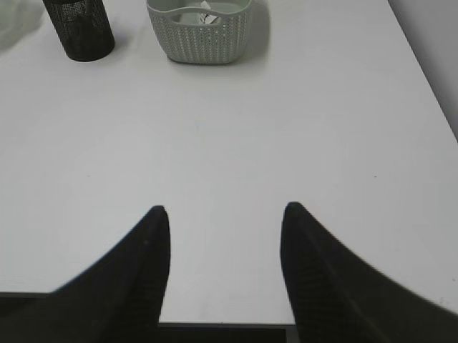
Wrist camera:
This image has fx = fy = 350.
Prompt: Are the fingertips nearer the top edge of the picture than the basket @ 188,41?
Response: no

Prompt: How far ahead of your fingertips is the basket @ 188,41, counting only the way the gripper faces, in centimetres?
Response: 41.4

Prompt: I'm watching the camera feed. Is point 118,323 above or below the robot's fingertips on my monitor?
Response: below

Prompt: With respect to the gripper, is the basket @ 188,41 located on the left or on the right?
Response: left

